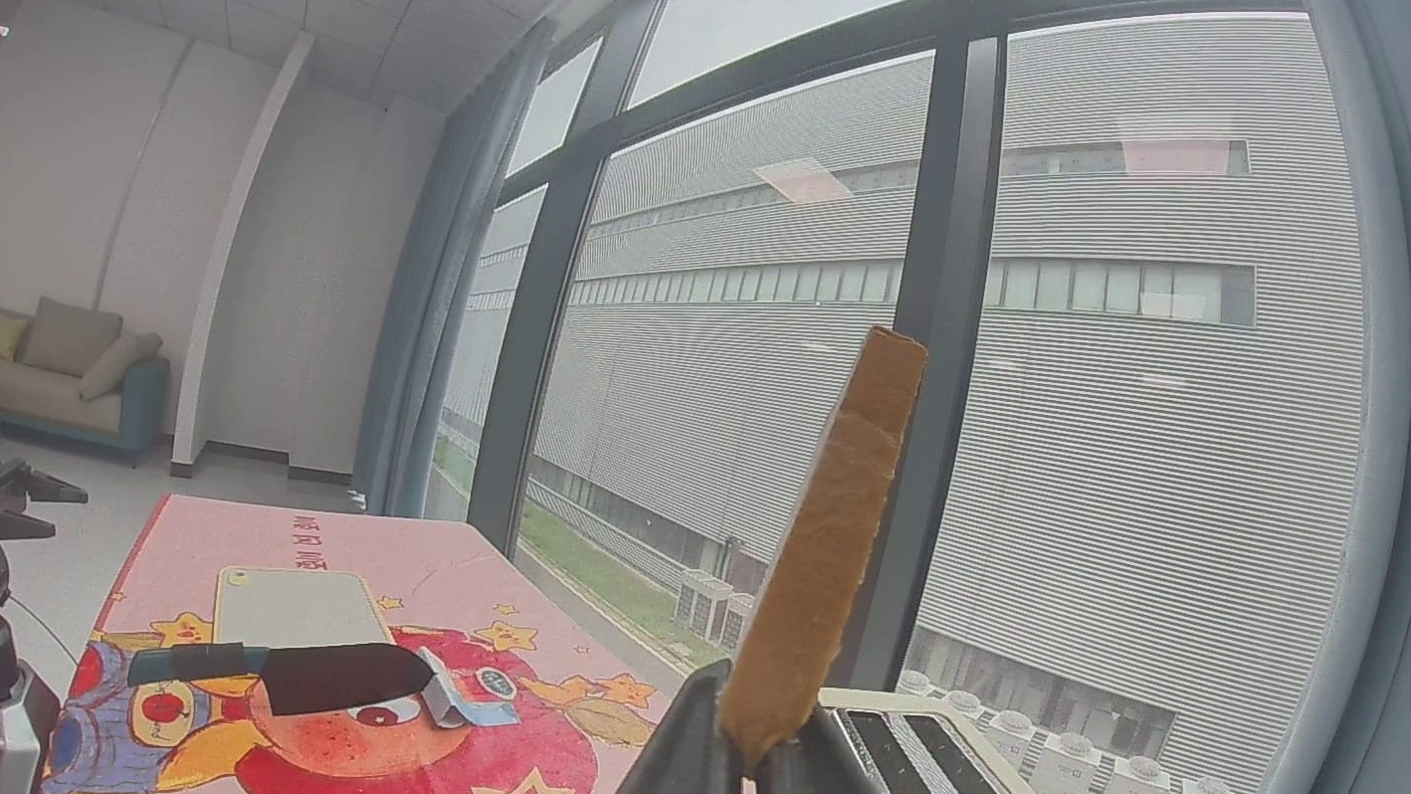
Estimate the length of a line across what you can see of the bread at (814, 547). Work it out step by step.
True size ≈ 1.3 cm
Edge pixels: (785, 536), (867, 569)
Size in the image = √((867 − 785)² + (569 − 536)²) = 88 px
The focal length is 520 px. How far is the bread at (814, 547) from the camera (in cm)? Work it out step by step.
Distance = focal length × true size ÷ size in the image = 520 × 1.3 ÷ 88 = 7.7 cm
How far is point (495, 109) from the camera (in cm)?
214.0
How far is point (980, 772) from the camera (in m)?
0.259
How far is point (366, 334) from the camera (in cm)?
315.2
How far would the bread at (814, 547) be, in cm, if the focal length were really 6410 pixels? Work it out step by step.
Distance = focal length × true size ÷ size in the image = 6410 × 1.3 ÷ 88 = 94.7 cm
